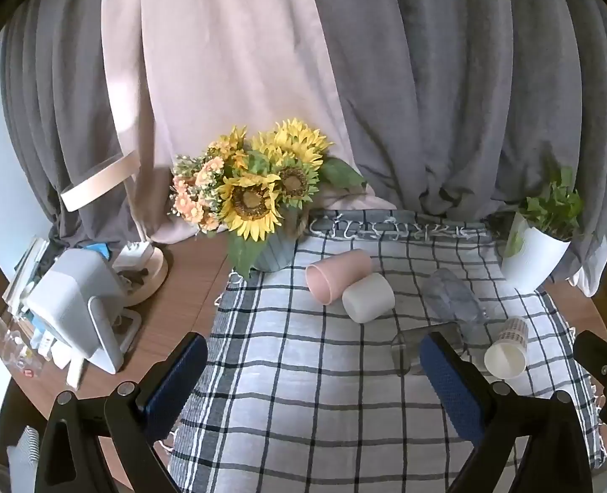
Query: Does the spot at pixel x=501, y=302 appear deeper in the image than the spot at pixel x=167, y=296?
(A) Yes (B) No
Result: B
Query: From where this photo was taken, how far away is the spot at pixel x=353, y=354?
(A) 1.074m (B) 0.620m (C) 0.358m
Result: C
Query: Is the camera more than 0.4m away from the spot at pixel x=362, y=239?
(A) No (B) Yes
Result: B
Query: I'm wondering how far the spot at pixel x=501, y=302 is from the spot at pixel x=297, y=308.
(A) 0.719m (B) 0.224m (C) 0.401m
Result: C
